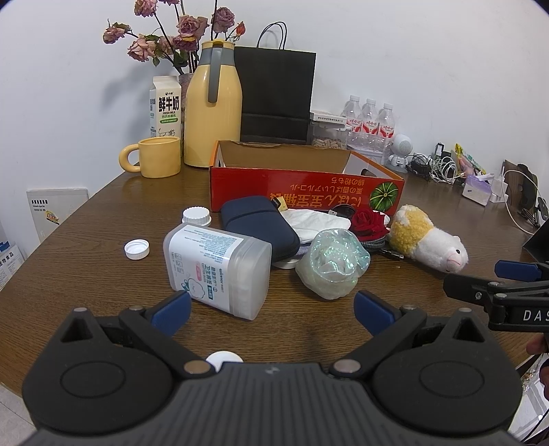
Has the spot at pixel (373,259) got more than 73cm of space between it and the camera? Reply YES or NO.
NO
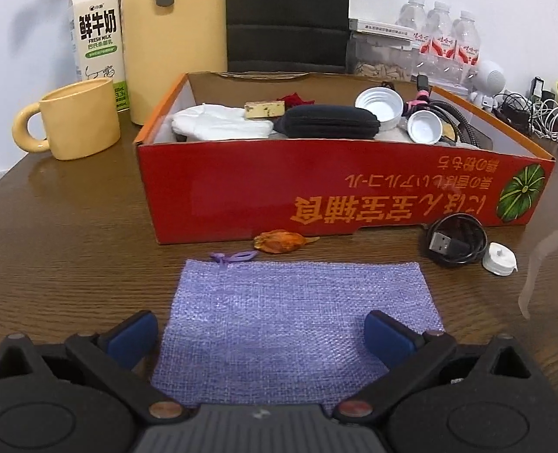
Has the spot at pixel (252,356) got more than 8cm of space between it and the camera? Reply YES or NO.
YES
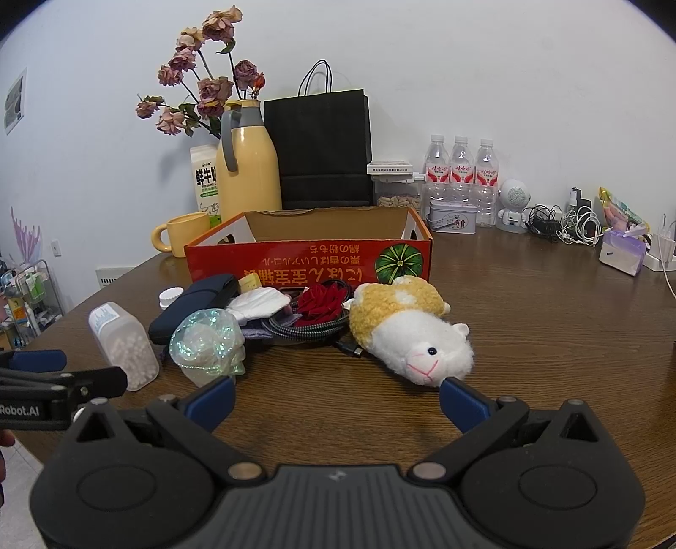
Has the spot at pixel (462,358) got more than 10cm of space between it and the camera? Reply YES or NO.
YES
